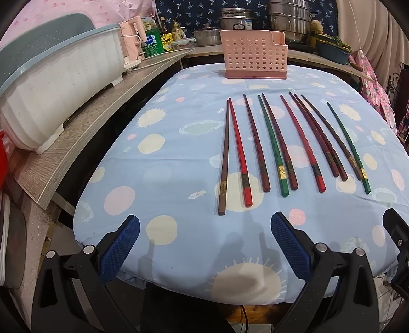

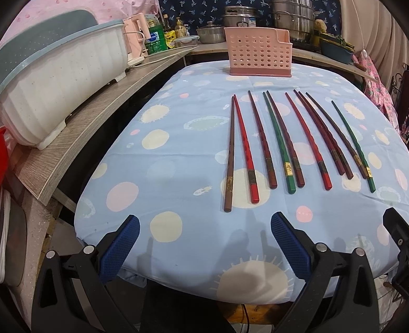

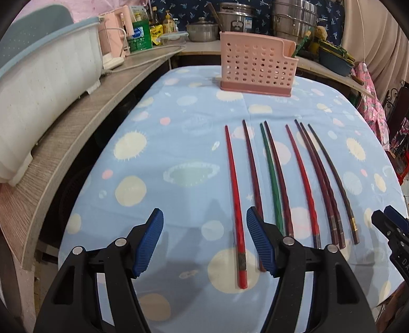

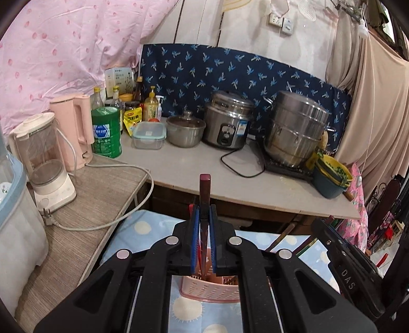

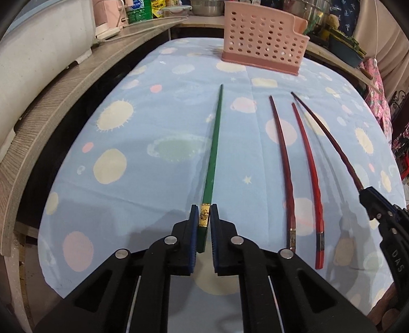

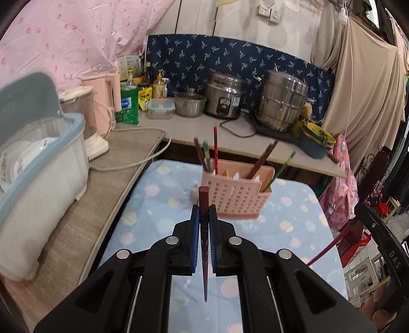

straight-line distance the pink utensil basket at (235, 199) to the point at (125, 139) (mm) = 460
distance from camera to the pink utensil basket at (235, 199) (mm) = 390
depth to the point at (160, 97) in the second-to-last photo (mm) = 228
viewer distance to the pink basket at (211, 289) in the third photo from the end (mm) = 209
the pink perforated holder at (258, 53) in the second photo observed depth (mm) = 338
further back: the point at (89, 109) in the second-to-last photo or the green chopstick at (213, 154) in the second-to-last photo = point at (89, 109) in the second-to-last photo
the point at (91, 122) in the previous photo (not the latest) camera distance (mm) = 208
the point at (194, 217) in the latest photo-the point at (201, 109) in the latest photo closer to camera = point at (194, 217) in the latest photo
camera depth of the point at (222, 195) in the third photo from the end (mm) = 526
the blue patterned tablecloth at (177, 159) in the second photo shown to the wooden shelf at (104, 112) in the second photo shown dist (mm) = 167
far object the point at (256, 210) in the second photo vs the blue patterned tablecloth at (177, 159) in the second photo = blue patterned tablecloth at (177, 159) in the second photo
